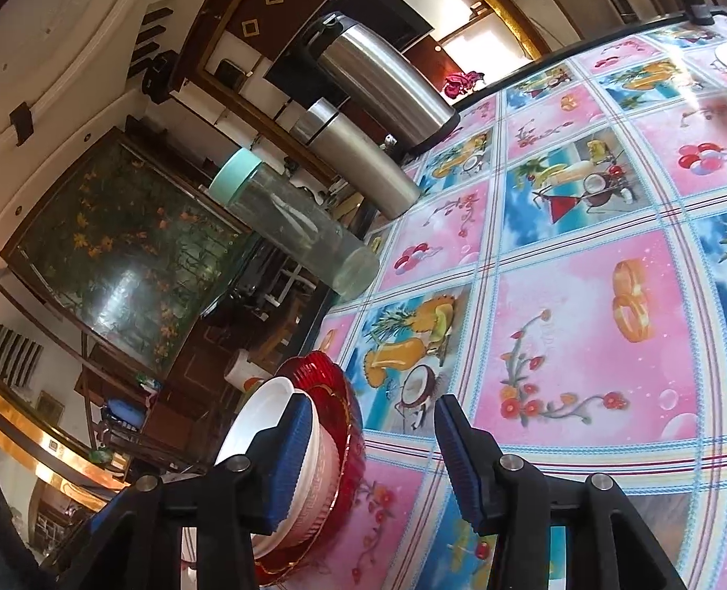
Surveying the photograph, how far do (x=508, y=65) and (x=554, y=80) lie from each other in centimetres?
202.0

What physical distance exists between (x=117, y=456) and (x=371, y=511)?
2.904m

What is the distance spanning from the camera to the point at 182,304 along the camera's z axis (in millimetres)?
2711

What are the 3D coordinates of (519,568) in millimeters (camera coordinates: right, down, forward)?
(29, 51, 39)

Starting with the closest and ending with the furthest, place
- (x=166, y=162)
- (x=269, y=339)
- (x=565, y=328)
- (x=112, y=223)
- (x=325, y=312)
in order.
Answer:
(x=565, y=328)
(x=325, y=312)
(x=269, y=339)
(x=112, y=223)
(x=166, y=162)

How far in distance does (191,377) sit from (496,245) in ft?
9.407

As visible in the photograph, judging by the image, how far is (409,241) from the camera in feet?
1.190

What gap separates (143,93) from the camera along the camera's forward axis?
2.291m

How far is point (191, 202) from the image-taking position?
298.9 cm

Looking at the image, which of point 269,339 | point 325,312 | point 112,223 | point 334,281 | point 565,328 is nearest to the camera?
point 565,328

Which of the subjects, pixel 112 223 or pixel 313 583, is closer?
pixel 313 583

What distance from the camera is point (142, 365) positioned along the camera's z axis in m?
2.290

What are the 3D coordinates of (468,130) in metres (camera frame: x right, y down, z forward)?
(0.161, -0.260, 0.440)

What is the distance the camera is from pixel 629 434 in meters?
0.095

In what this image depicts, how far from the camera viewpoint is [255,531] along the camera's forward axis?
0.060m

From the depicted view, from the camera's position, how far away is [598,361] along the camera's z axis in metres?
0.128

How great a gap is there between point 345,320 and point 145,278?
9.678ft

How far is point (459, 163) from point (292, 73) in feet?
8.011

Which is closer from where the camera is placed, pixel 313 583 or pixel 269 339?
pixel 313 583

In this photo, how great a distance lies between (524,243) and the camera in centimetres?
21.9

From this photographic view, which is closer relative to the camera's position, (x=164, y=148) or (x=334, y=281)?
(x=334, y=281)

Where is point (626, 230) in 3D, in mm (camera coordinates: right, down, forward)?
(164, -45, 150)

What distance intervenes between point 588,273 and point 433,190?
27.0 centimetres
